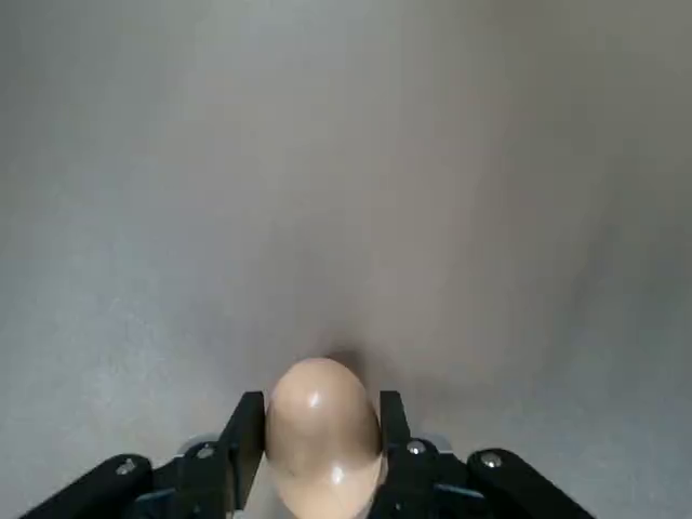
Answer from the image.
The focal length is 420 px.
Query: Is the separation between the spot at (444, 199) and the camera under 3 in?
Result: no
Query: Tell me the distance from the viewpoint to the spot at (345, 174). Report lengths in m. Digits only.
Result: 0.180
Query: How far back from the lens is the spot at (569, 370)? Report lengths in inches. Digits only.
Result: 6.8
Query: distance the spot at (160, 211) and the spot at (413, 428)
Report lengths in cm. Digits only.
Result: 14.1
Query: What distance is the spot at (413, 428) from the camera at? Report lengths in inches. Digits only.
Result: 6.8
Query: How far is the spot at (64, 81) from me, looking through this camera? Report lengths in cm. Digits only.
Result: 18.5
